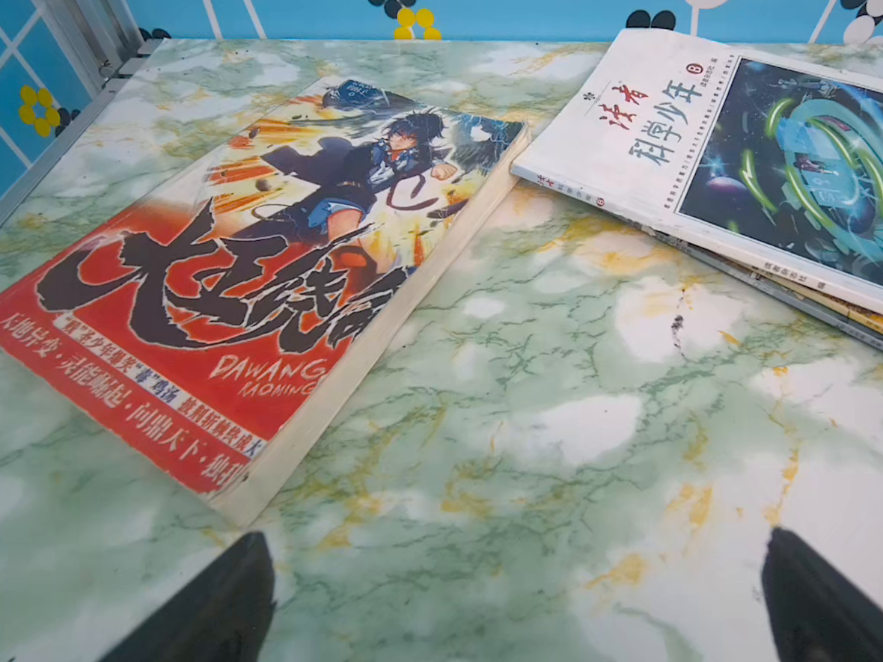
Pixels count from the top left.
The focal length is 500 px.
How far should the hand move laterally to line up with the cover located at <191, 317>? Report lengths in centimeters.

left by 12.1 cm

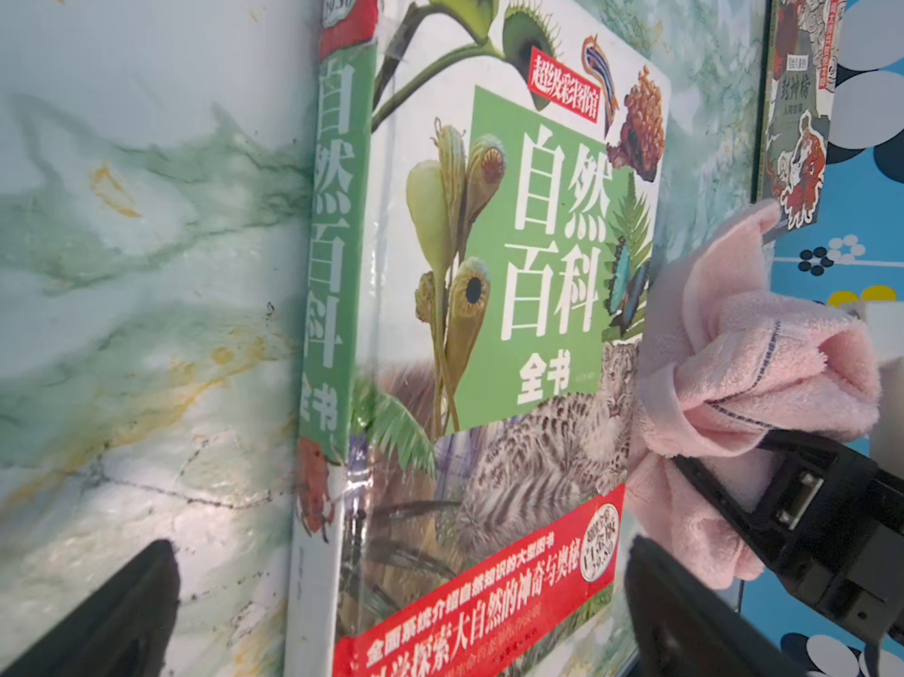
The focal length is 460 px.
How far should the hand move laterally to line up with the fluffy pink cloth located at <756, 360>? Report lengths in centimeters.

right by 17.3 cm

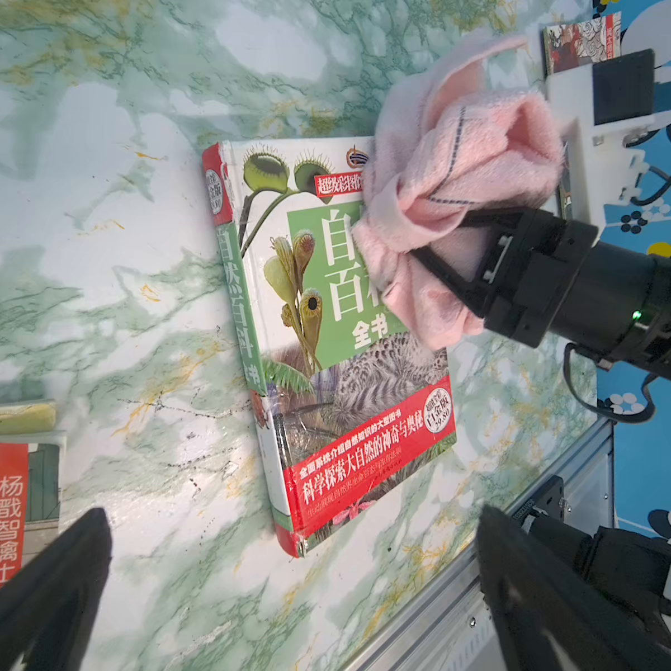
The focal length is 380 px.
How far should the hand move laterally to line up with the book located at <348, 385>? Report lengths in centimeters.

right by 4.5 cm

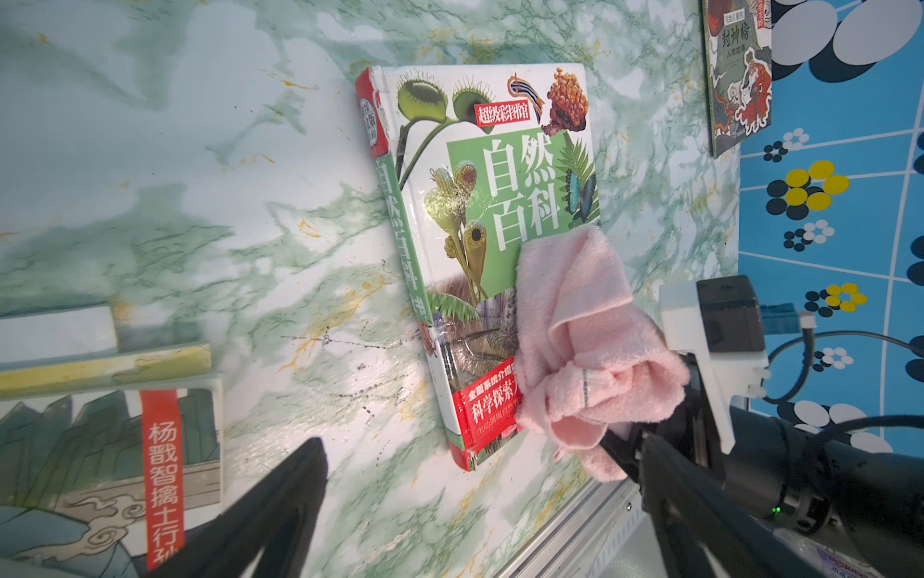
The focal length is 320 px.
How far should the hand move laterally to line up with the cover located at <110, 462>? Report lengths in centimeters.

left by 14.8 cm

